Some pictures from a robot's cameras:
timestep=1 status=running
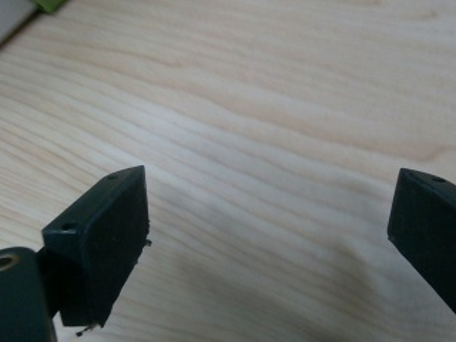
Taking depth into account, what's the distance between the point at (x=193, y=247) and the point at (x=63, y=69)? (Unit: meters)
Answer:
Approx. 0.126 m
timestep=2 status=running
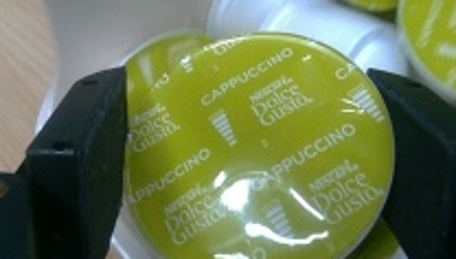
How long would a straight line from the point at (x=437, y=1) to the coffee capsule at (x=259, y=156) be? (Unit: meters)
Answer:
Approx. 0.099 m
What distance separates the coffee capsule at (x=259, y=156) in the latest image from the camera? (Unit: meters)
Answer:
Approx. 0.083 m
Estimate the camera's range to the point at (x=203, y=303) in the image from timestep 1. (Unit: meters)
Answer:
Approx. 0.109 m
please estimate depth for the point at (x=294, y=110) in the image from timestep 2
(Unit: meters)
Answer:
Approx. 0.084 m
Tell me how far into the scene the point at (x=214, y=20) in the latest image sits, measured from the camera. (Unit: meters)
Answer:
Approx. 0.168 m
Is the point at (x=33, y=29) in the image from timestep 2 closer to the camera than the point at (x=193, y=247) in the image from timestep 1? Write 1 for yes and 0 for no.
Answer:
0
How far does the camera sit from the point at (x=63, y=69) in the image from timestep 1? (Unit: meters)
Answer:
Approx. 0.171 m
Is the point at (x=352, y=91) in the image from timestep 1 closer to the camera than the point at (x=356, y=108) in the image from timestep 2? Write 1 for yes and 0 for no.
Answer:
0
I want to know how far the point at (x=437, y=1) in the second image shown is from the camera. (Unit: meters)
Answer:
Approx. 0.148 m
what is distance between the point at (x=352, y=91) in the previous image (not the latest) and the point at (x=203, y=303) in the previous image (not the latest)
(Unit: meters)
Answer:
Approx. 0.119 m
